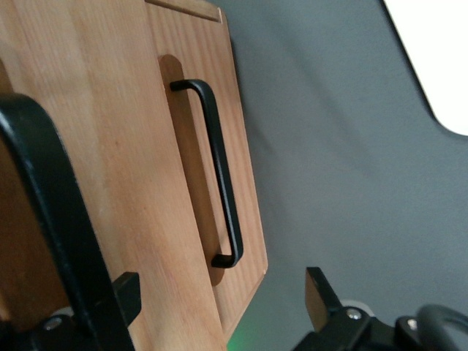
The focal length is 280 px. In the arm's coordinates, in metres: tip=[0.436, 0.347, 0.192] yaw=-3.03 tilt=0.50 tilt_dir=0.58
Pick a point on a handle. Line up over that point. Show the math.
Handle: pixel (221, 261)
Where the gripper would land: (307, 164)
Gap right in the image: about -0.041 m
Gap up in the image: about -0.054 m
Image right, in the arm's axes = (cos(yaw), sin(yaw)) = (cos(-3.03), sin(-3.03)) = (-0.994, -0.111)
Image up, in the arm's axes = (-sin(yaw), cos(yaw)) = (0.111, -0.994)
Move = gap right * image right + gap up * image up = -0.041 * (-0.994, -0.111) + (-0.054) * (0.111, -0.994) = (0.035, 0.058) m
New position = tip + move = (0.436, 0.347) + (0.035, 0.058) = (0.471, 0.405) m
Distance to move = sqrt(0.035^2 + 0.058^2) = 0.068 m
Lined up to begin with (within 0.02 m)? 0.068 >= 0.02, so no
